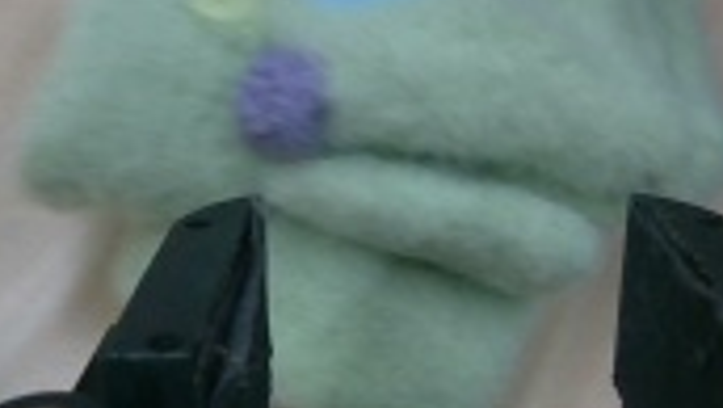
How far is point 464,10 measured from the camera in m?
0.138

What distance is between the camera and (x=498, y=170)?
0.137 meters

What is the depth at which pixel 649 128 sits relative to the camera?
135 millimetres

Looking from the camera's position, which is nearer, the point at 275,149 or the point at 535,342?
the point at 275,149

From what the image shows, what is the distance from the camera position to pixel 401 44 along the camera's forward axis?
13.4 centimetres

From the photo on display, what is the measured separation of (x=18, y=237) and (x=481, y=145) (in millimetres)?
88

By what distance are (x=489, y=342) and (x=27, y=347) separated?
79 millimetres

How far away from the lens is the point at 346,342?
0.142 m

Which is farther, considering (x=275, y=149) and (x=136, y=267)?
(x=136, y=267)

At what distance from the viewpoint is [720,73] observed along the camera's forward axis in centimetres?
20.4

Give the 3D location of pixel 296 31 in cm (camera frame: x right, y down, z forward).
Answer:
(-1.0, -2.6, 14.0)

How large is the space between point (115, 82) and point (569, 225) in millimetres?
73

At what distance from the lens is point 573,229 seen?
0.137 m

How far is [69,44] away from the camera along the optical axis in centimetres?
14.6

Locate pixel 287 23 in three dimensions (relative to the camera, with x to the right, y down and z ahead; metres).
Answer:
(-0.011, -0.028, 0.142)

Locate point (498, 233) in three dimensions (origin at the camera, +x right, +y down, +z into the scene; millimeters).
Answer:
(20, 4, 135)

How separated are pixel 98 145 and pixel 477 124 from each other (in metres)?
0.057

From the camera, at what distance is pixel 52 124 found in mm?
140

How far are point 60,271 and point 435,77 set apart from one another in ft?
0.257
